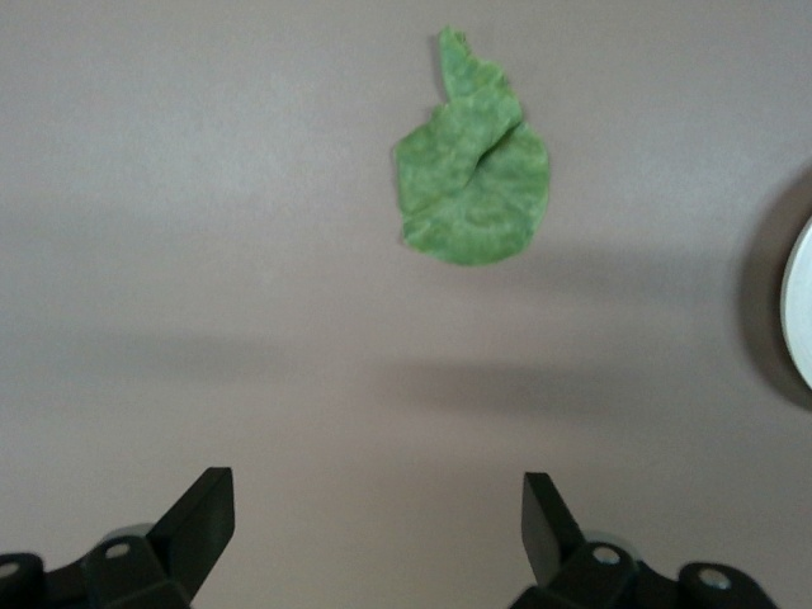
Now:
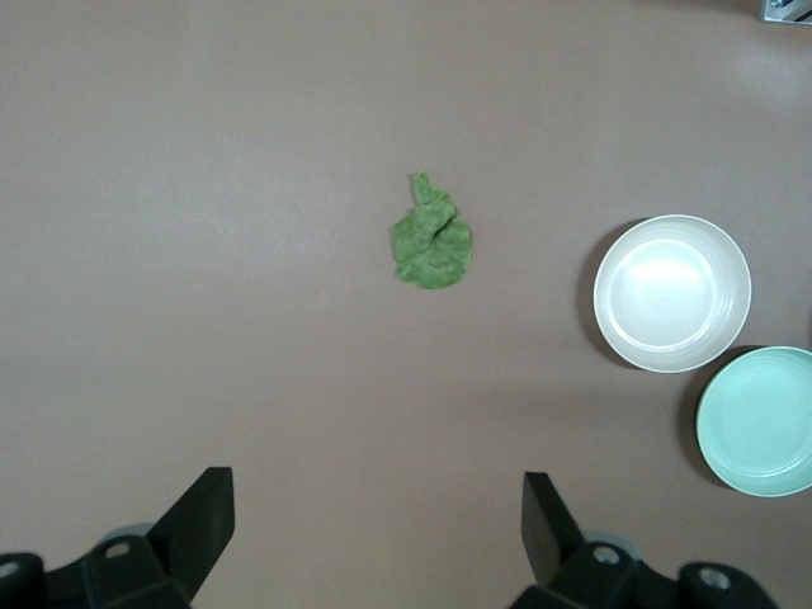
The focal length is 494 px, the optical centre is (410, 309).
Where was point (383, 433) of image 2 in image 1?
[376, 511]
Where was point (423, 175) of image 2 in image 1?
[459, 37]
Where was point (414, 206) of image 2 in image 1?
[439, 101]
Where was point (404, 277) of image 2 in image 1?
[417, 242]
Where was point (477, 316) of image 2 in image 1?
[551, 318]
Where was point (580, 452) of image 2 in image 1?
[713, 550]
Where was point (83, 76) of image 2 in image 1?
out of view
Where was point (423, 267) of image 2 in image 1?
[454, 224]
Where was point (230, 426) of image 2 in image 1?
[113, 494]
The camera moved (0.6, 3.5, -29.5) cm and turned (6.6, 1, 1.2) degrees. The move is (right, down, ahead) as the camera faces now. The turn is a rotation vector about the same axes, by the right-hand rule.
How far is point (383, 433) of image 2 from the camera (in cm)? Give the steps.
Same point in image 1: (376, 511)
Lens distortion: small
Corrected for the turn = (376, 511) rotated by (-6.6, -1, -1.2) degrees = (370, 582)
Shift in y = 582 − 433 = 149 px
Pixels from centre = 582 − 309 = 273 px
Depth = (focal length × move down − pixels from centre × move ahead) / shift = (494 × 3.5 − 273 × (-29.5)) / 149 = (1729 − (-8053.5)) / 149 = 9782.5 / 149 = 65.7 cm
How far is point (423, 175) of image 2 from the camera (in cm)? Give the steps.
Same point in image 1: (459, 37)
Lens distortion: small
Corrected for the turn = (459, 37) rotated by (-6.6, -1, -1.2) degrees = (443, 107)
Shift in y = 107 − 175 = -68 px
Pixels from centre = 107 − 309 = -202 px
Depth = (focal length × move down − pixels from centre × move ahead) / shift = (494 × 3.5 − (-202) × (-29.5)) / (-68) = (1729 − 5959) / (-68) = -4230 / (-68) = 62.2 cm
